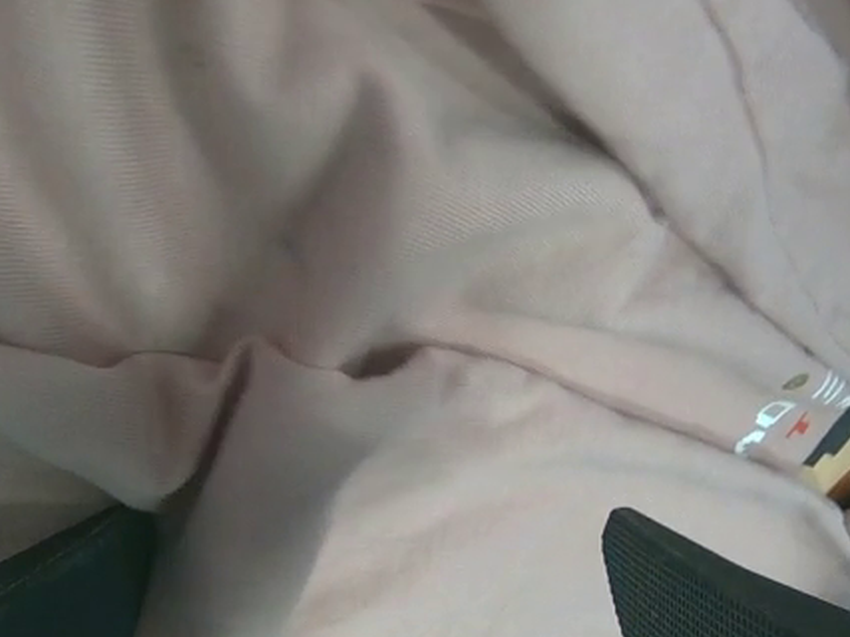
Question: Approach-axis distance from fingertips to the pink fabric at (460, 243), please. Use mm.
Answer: 33 mm.

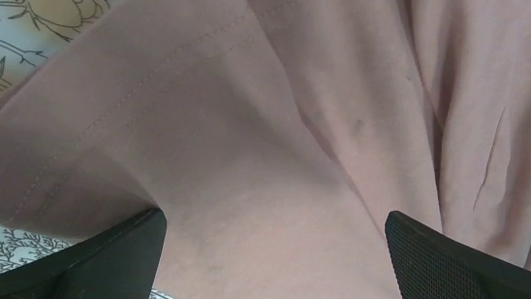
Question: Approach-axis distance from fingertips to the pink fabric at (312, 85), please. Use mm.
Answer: 28 mm.

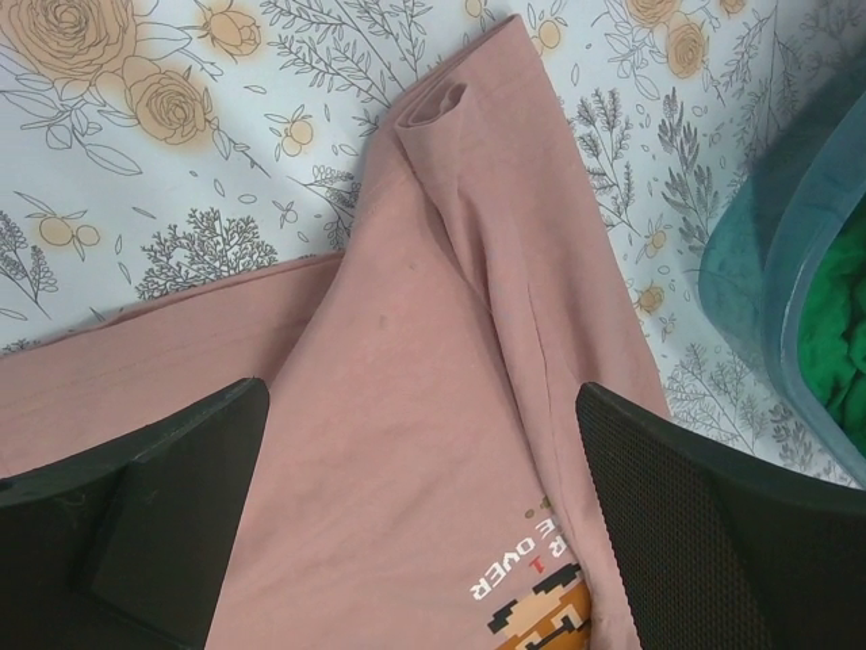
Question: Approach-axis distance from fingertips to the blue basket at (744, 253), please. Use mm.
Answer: 185 mm.

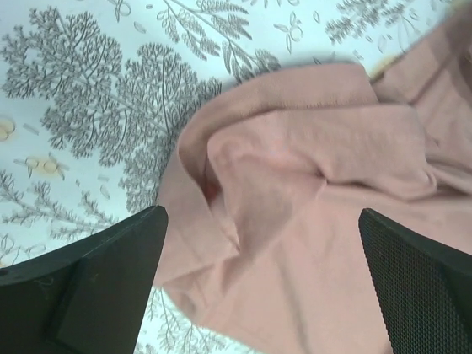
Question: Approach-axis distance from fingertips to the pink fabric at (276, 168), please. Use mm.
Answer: 75 mm.

